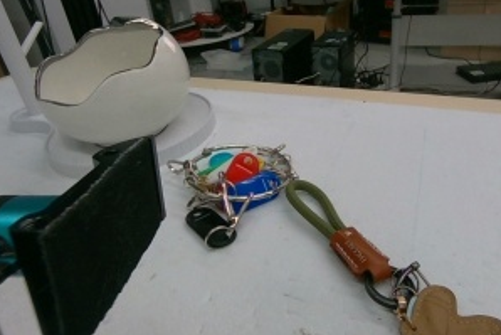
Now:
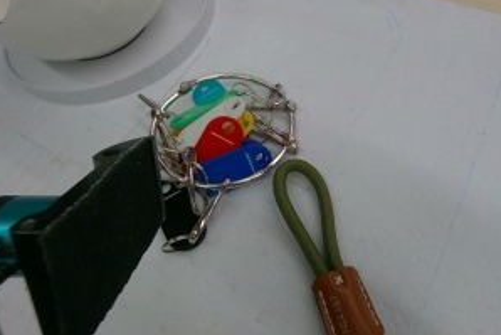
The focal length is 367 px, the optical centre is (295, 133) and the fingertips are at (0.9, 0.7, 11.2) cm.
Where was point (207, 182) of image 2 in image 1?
[237, 195]
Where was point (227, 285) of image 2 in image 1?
[261, 262]
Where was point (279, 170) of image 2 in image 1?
[289, 186]
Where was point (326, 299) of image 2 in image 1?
[342, 245]
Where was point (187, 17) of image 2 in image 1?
[198, 120]
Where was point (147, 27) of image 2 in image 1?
[169, 125]
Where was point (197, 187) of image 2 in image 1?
[229, 200]
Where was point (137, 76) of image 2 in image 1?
[163, 153]
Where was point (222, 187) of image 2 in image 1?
[248, 198]
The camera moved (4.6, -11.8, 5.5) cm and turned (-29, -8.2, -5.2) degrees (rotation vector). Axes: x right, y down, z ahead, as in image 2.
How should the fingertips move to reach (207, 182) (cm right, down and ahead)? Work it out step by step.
In image 1: (237, 195)
Lens distortion: small
With the camera's turn undone = (237, 195) rotated by (29, 8.2, 5.2) degrees = (293, 1)
Shift in y = 1 − 182 = -181 px
Pixels from centre = 1 − 133 = -132 px
Depth = (focal length × move down − pixels from centre × move ahead) / shift = (367 × (-11.8) − (-132) × 5.5) / (-181) = (-4330.6 − (-726)) / (-181) = -3604.6 / (-181) = 19.9 cm
Right of the camera = (x − centre x) × depth / focal length = (207 − 295) × 19.9 / 367 = -4.8 cm
Down from the camera = (y − centre y) × depth / focal length = (182 − 133) × 19.9 / 367 = 2.7 cm
From the fingertips = (right, down, depth) − fingertips = (-4.8, 2.7, 19.9) − (0.9, 0.7, 11.2) = (-5.7, 2.0, 8.7) cm
Would closing now pinch that exact spot? no
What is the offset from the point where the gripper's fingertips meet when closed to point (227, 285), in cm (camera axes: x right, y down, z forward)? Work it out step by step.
In image 1: (261, 262)
Lens distortion: small
With the camera's turn undone = (261, 262) rotated by (29, 8.2, 5.2) degrees = (312, 69)
Shift in y = 69 − 285 = -216 px
Pixels from centre = 69 − 133 = -64 px
Depth = (focal length × move down − pixels from centre × move ahead) / shift = (367 × (-11.8) − (-64) × 5.5) / (-216) = (-4330.6 − (-352)) / (-216) = -3978.6 / (-216) = 18.4 cm
Right of the camera = (x − centre x) × depth / focal length = (227 − 295) × 18.4 / 367 = -3.4 cm
Down from the camera = (y − centre y) × depth / focal length = (285 − 133) × 18.4 / 367 = 7.6 cm
From the fingertips = (right, down, depth) − fingertips = (-3.4, 7.6, 18.4) − (0.9, 0.7, 11.2) = (-4.3, 6.9, 7.2) cm
Would closing now pinch that exact spot? no
